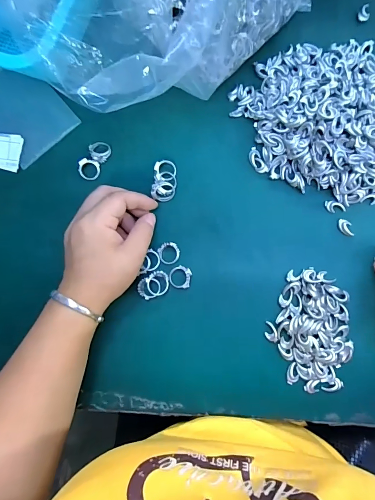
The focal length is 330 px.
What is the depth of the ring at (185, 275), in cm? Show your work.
Edge pixels: (180, 265), (180, 289)
Real span ≈ 2.4 cm
Span in pixels = 289 - 265 = 24 px
Distance = focal length × real span / span in pixels = 330 × 2.4 / 24 = 33.0 cm
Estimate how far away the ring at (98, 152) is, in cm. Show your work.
Edge pixels: (88, 151), (111, 151)
Real span ≈ 2.4 cm
Span in pixels = 111 - 88 = 23 px
Distance = focal length × real span / span in pixels = 330 × 2.4 / 23 = 34.4 cm
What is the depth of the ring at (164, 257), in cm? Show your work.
Edge pixels: (156, 251), (180, 251)
Real span ≈ 2.4 cm
Span in pixels = 180 - 156 = 24 px
Distance = focal length × real span / span in pixels = 330 × 2.4 / 24 = 33.0 cm
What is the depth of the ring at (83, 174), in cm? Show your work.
Edge pixels: (86, 158), (86, 180)
Real span ≈ 2.3 cm
Span in pixels = 180 - 158 = 22 px
Distance = focal length × real span / span in pixels = 330 × 2.3 / 22 = 34.5 cm
